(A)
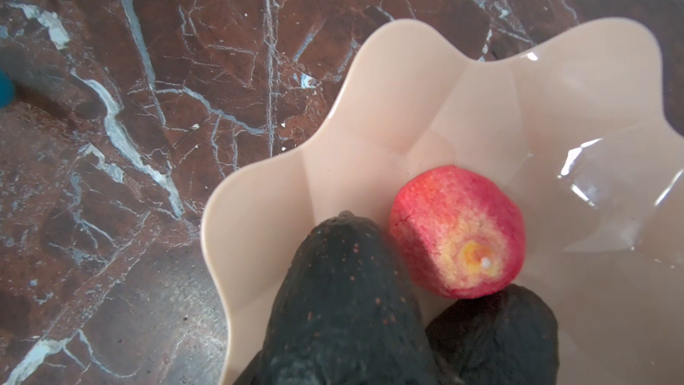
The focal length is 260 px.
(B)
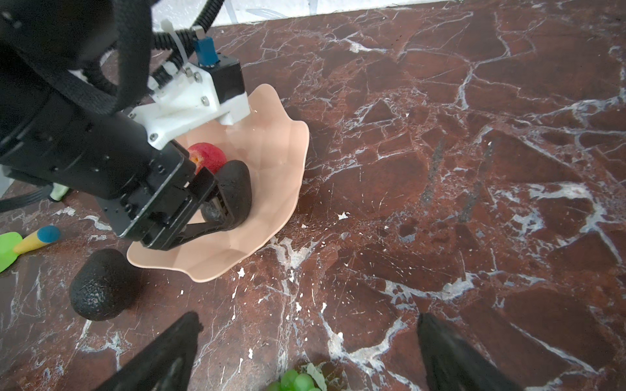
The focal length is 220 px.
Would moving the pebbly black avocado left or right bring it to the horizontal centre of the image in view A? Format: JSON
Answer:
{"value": "left"}
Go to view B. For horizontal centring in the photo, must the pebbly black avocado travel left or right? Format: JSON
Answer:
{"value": "right"}
